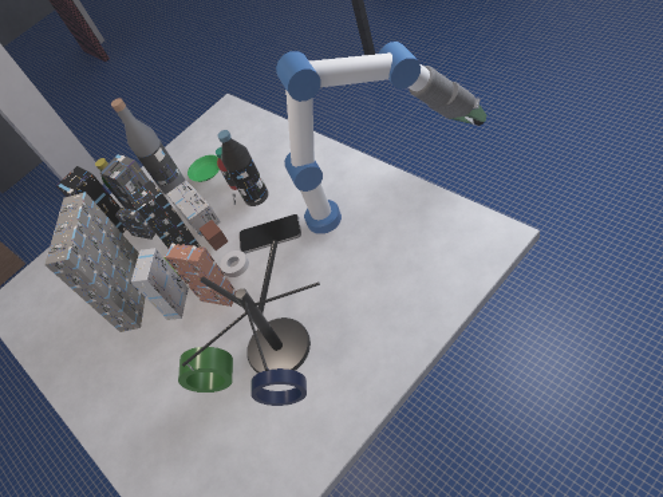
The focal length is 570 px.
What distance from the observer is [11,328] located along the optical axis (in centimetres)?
147.8

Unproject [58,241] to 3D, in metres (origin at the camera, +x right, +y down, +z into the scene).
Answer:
(-0.573, -0.014, 1.189)

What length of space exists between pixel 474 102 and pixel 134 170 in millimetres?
853

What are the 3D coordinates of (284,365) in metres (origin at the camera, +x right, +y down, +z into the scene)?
(-0.099, 0.244, 1.184)

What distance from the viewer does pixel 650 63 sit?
7.803 feet

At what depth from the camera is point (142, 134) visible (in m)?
1.487

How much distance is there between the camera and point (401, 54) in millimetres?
1165

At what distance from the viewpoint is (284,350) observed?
1206mm

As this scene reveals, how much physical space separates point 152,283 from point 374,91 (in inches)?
70.95

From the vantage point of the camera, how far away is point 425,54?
280.7cm

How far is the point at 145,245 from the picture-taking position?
1.536 metres

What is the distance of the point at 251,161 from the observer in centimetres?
143.3

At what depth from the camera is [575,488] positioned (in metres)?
1.502

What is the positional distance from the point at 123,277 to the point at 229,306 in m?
0.261

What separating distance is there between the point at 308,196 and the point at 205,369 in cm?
46.1

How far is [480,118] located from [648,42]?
62.49 inches

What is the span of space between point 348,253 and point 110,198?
0.672 meters

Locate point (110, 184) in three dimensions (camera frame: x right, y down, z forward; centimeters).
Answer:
(-57.9, -16.8, 149.3)
